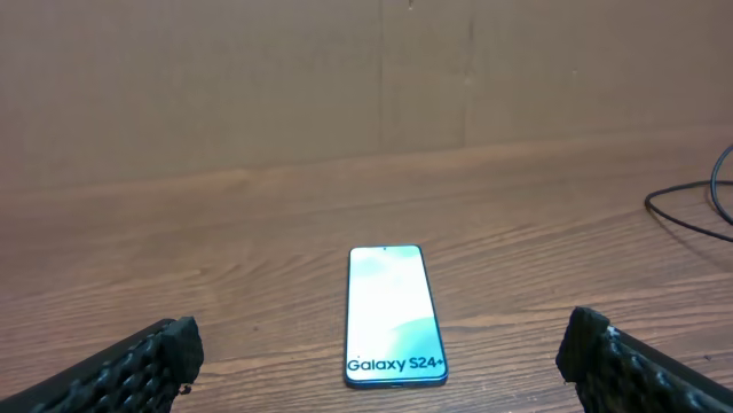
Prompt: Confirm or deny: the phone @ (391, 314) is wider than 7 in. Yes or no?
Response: no

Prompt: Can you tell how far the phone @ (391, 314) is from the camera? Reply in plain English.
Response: It's roughly 12.4 in from the lens.

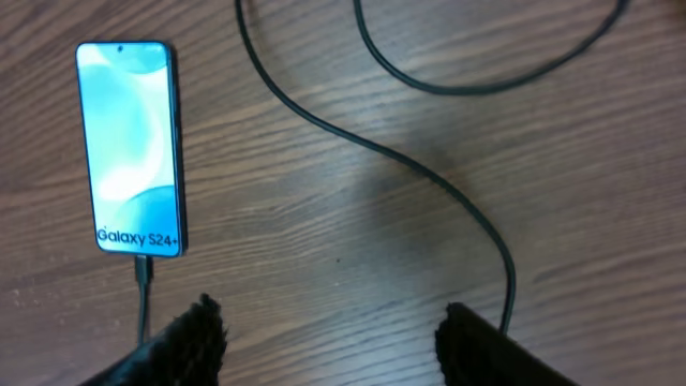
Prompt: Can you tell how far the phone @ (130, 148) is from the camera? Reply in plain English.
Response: It's roughly 10.0 in from the lens.

